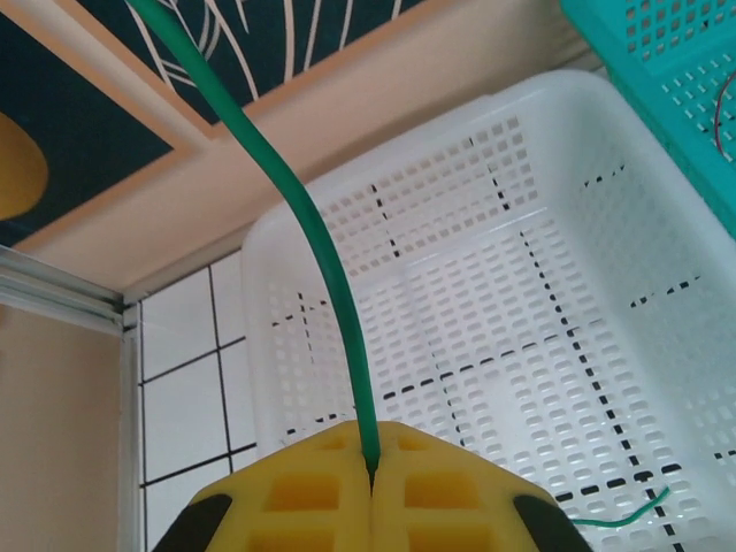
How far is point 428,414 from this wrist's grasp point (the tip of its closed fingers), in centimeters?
25.6

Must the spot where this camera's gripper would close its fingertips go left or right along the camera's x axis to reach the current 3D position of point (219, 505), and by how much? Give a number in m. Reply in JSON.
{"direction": "left", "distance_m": 0.021}

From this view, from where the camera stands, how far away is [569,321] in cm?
32.0

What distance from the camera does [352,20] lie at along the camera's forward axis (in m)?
0.34

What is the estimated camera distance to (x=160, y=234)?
0.49 metres

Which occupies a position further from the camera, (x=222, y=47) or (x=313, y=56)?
(x=313, y=56)

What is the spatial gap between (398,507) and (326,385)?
28.5 centimetres

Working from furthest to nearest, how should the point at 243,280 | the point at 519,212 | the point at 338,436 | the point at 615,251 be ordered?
the point at 519,212 > the point at 243,280 > the point at 615,251 > the point at 338,436

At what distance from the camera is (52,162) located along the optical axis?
383mm

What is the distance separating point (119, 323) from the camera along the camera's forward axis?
1.827ft

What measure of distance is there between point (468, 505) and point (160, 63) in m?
0.37

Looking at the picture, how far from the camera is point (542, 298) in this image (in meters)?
0.33

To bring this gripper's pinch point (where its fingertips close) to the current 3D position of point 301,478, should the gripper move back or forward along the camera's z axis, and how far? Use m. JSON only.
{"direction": "back", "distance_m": 0.022}

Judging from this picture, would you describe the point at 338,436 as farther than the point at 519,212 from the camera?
No

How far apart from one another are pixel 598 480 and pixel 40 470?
1.563 feet

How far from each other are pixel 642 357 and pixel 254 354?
24.8 centimetres

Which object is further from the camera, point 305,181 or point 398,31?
point 305,181

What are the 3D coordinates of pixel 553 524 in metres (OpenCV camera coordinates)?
(0.024, 0.031, 0.057)

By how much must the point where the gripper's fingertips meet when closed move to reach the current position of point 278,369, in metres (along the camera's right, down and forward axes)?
(-0.058, 0.026, 0.205)

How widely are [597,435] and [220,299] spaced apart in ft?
1.17

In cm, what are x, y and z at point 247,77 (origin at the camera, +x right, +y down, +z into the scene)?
(-9.4, -16.0, 35.9)

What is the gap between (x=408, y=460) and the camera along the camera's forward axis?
7.4cm

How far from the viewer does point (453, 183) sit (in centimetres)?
33.2

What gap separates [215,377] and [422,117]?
0.32 metres

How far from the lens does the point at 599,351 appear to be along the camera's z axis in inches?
12.01

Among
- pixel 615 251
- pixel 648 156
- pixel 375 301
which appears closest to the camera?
pixel 648 156

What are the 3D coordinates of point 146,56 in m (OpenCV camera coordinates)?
(-0.159, -0.161, 0.327)
